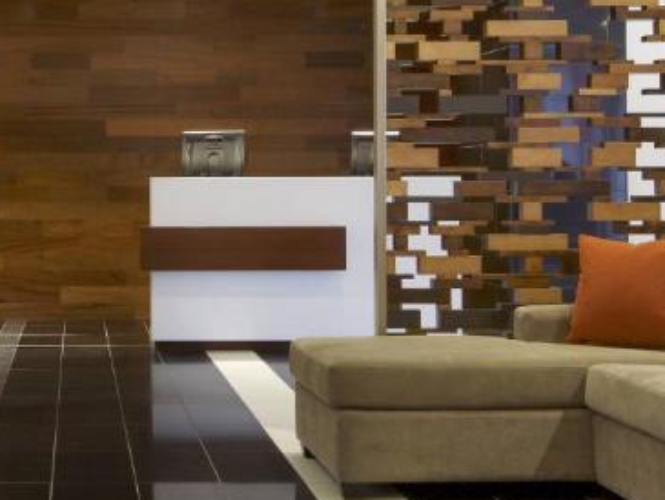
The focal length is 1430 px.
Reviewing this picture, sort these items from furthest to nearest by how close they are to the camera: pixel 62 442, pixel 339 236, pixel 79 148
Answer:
pixel 79 148 > pixel 339 236 > pixel 62 442

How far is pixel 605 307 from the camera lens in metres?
6.04

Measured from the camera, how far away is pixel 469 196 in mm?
6956

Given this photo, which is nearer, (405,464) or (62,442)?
(405,464)

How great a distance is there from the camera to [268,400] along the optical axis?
7855mm

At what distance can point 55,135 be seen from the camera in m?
12.4

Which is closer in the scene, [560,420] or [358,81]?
[560,420]

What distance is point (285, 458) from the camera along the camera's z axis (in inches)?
241

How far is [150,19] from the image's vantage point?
1254 centimetres

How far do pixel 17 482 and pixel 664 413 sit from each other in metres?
2.43

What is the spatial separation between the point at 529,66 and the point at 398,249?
1.05 meters

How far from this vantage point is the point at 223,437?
6667mm

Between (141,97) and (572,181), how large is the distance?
632 cm

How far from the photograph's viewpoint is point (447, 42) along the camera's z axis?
22.8ft

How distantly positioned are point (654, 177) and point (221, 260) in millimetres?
4039

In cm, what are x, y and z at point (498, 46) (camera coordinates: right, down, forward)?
(77, -96, 694)

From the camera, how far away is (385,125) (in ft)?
22.6

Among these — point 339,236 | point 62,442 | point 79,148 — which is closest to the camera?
point 62,442

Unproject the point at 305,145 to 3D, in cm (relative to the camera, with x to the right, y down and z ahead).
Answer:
(-25, -92, 1268)

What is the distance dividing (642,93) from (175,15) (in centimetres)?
634

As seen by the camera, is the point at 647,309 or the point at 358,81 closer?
the point at 647,309

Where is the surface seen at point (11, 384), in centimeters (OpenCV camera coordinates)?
(-192, 81, 841)

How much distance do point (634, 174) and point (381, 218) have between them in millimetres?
1220
